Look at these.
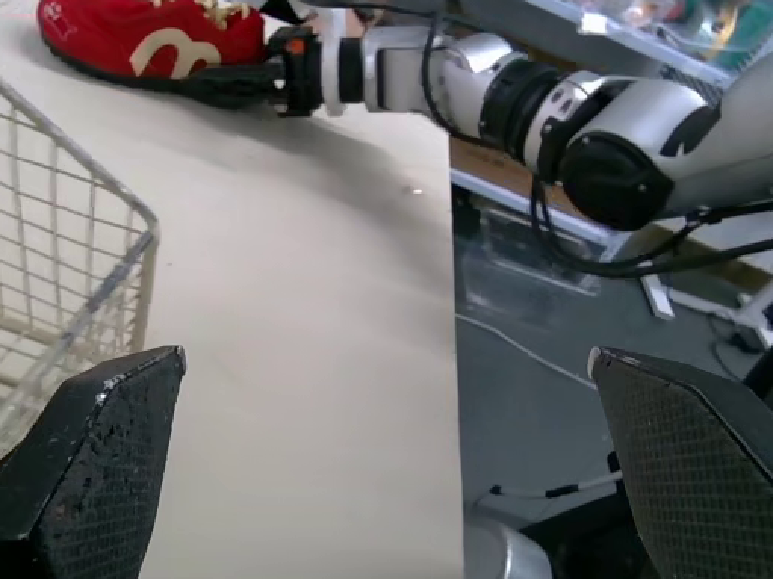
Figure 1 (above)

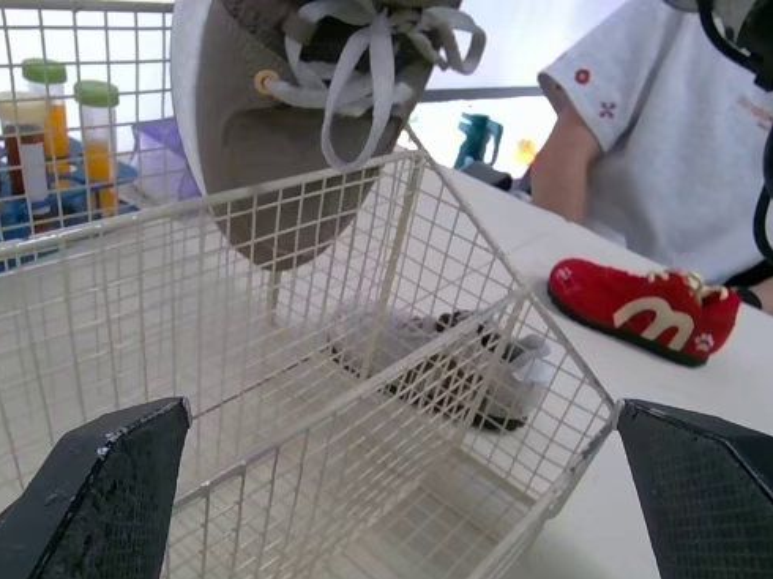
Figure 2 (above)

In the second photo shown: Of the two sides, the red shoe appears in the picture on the right.
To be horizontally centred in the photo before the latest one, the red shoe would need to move right.
